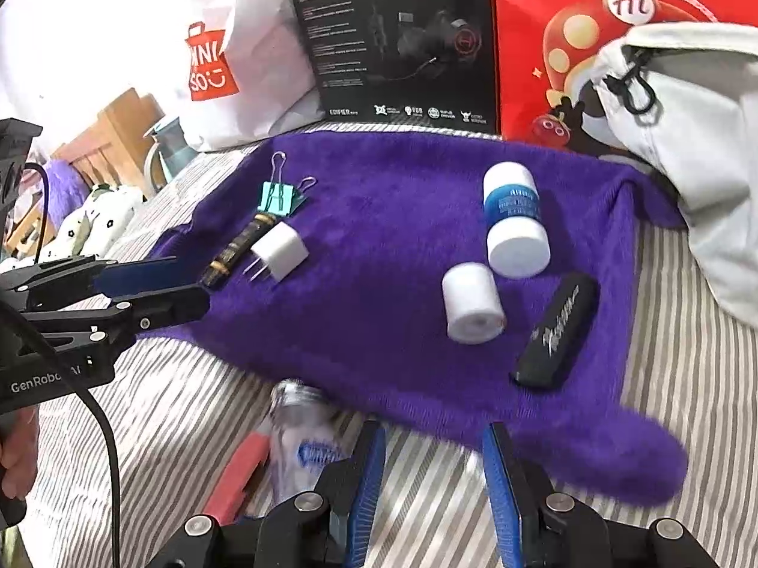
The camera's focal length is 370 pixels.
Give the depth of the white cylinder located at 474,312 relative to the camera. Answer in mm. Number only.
176
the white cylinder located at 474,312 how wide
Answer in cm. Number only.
3
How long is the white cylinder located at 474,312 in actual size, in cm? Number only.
4
